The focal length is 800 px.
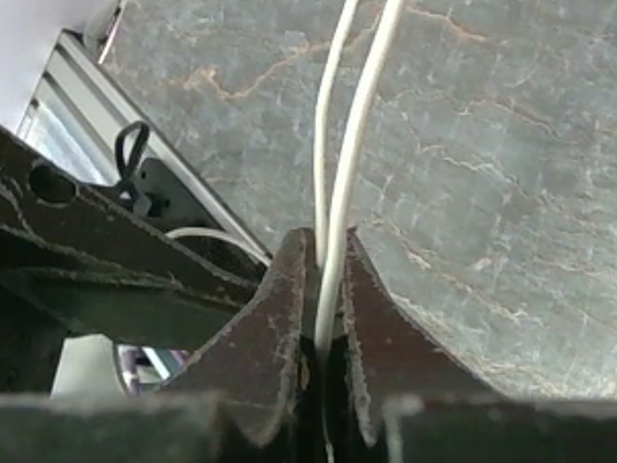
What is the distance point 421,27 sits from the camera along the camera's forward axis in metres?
0.447

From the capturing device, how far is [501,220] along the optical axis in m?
0.401

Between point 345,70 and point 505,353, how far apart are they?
196 mm

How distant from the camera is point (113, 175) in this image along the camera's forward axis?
648 mm

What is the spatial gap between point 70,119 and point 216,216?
232mm

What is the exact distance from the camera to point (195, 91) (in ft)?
1.932

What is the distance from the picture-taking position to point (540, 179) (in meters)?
0.387

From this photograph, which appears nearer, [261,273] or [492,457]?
[492,457]

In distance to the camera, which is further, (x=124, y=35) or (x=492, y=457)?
(x=124, y=35)

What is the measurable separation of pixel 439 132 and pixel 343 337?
1.139ft

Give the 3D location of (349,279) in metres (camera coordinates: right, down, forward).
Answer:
(0.006, 0.007, 0.118)

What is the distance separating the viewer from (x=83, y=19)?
2.434 ft

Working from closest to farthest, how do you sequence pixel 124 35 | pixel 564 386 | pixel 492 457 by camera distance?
1. pixel 492 457
2. pixel 564 386
3. pixel 124 35

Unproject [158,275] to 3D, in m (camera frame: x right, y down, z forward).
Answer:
(-0.029, 0.008, 0.159)

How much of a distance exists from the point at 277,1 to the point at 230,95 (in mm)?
74

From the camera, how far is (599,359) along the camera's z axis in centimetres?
36.0

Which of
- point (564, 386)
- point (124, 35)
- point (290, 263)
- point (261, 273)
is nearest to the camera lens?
point (290, 263)

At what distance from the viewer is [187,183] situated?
58.1cm

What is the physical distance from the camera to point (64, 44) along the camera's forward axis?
2.402ft

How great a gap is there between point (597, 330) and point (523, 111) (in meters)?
0.113

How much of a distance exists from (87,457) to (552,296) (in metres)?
0.367

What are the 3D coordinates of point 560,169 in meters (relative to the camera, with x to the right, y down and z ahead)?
(0.121, -0.030, 0.381)
